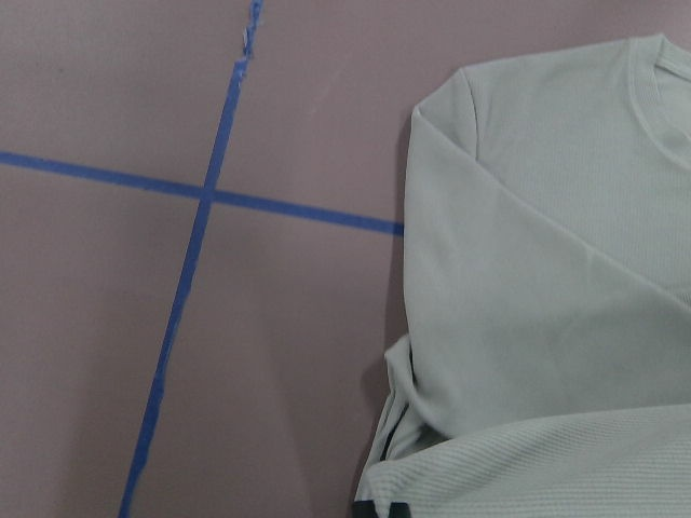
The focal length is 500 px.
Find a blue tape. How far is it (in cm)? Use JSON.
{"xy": [231, 199], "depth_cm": 38.1}
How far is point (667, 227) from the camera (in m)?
0.371
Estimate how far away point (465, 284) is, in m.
0.359
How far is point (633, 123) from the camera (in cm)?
39.0
